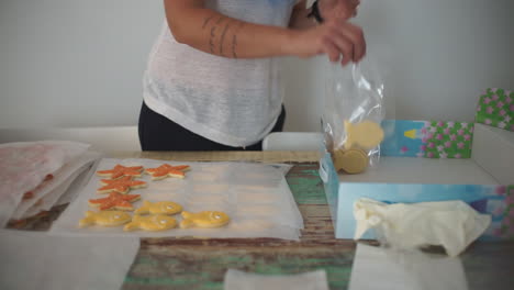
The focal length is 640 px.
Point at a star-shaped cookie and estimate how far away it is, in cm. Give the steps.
Position in the image: (115, 202)
Edge pixels: (89, 203), (140, 197)
Span in the image = √((140 − 89)² + (203 − 197)²) = 51 px
Real span ≈ 8.7 cm
Distance from the camera = focal length × real span / span in the image = 640 × 8.7 / 51 = 109.2 cm
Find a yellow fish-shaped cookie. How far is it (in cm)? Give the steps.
Position in the image: (151, 223)
Edge pixels: (125, 224), (176, 221)
Span in the image = √((176 − 125)² + (224 − 221)²) = 51 px
Real span ≈ 8.1 cm
Distance from the camera = focal length × real span / span in the image = 640 × 8.1 / 51 = 101.6 cm
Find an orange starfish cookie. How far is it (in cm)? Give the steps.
Position in the image: (120, 185)
Edge pixels: (97, 190), (145, 182)
Span in the image = √((145 − 97)² + (190 − 182)²) = 49 px
Real span ≈ 8.8 cm
Distance from the camera = focal length × real span / span in the image = 640 × 8.8 / 49 = 114.9 cm
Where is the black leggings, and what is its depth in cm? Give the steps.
Position in the image: (182, 136)
Edge pixels: (138, 132), (280, 131)
Span in the image = √((280 − 138)² + (132 − 131)²) = 142 px
Real span ≈ 30.9 cm
Distance from the camera = focal length × real span / span in the image = 640 × 30.9 / 142 = 139.3 cm
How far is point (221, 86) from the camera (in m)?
1.356
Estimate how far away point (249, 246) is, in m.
0.980
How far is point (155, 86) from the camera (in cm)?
138.3
